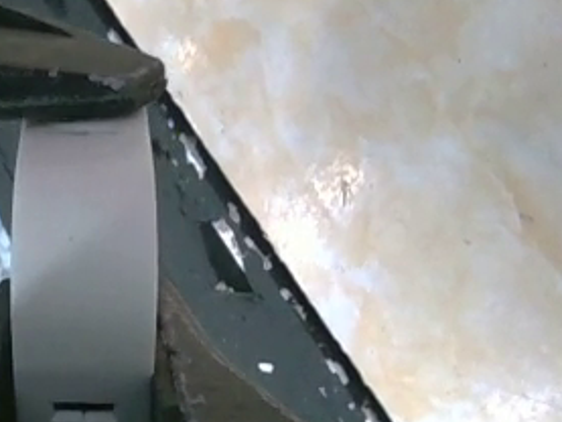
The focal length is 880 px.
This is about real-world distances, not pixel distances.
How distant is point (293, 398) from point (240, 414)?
0.156 metres

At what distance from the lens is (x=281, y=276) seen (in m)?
0.243

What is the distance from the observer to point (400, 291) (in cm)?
21.5

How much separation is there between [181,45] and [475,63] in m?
0.099

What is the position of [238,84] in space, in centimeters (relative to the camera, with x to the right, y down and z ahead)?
(-1.2, -3.5, 24.2)

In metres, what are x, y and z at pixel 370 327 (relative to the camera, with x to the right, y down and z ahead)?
(0.021, 0.028, 0.224)

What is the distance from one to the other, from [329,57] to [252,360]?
91 mm

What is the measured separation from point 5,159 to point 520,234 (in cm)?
21.7

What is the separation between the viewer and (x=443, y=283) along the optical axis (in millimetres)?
205

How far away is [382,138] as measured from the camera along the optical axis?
0.210 metres

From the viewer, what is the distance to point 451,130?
0.197 metres

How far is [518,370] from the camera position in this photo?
196 millimetres

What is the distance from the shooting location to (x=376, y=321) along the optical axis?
22.2 centimetres

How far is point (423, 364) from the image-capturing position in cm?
21.4

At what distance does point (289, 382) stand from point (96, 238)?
0.491 feet

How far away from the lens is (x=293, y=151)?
232 millimetres

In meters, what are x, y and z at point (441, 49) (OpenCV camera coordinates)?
(0.033, -0.034, 0.195)

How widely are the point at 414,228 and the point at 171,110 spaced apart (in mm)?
92
